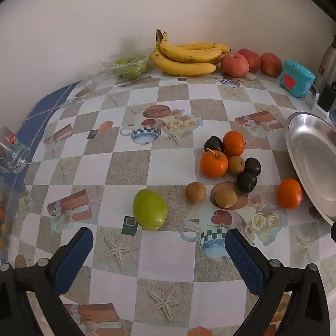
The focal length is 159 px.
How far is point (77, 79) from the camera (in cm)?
45.9
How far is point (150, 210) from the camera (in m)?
0.17
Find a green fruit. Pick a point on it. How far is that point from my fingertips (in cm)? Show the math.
Where the fingertips would meet: at (157, 223), depth ≈ 13.1 cm
Green fruit: at (150, 208), depth ≈ 16.7 cm
Forward = object depth - fingertip depth = 16.7 - 13.1 = 3.6 cm
Right of the fingertips ≈ -0.8 cm
Down from the fingertips ≈ -0.6 cm
Straight-line distance = √(forward² + right² + down²) = √(3.6² + (-0.8)² + (-0.6)²) = 3.7 cm
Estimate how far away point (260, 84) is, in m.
0.28
